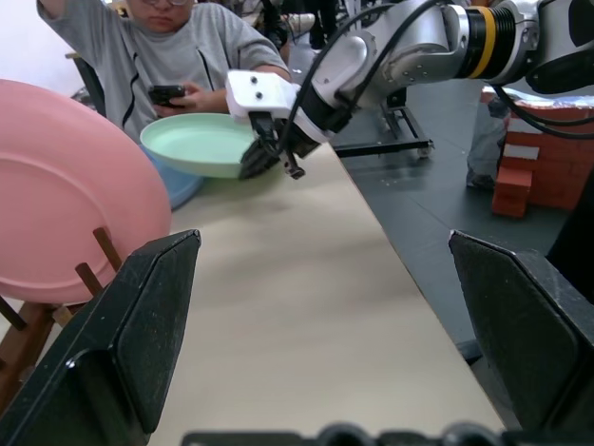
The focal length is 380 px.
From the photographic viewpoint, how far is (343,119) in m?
0.380

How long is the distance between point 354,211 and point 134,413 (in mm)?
355

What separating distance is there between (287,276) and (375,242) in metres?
0.091

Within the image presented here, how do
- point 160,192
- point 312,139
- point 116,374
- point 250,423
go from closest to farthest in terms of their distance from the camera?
point 116,374 → point 250,423 → point 160,192 → point 312,139

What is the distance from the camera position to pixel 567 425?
2.52 inches

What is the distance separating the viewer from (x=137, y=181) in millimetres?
274

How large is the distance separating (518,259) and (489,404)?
200 mm

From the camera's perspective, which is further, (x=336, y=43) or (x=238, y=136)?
(x=238, y=136)

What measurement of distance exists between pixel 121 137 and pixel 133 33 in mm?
838

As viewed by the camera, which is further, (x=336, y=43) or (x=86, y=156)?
(x=336, y=43)

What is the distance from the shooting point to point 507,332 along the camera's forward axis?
77mm

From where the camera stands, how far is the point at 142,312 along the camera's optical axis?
0.066m

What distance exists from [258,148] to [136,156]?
0.162 meters

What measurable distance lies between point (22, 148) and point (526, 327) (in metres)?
0.289

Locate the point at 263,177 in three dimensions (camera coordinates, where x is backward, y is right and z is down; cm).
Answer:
(-49.4, -4.4, -6.0)

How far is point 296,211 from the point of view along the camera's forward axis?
42.2cm

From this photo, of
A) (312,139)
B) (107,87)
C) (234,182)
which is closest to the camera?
(312,139)

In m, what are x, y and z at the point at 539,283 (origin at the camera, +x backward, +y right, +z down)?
(-0.070, 0.046, 0.011)

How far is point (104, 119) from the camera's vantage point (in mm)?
256

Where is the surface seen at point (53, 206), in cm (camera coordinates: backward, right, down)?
(-27.1, -17.8, -1.2)

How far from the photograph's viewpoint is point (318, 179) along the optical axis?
46.9 centimetres

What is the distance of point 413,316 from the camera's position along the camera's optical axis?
0.950 feet

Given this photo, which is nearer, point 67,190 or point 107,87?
point 67,190
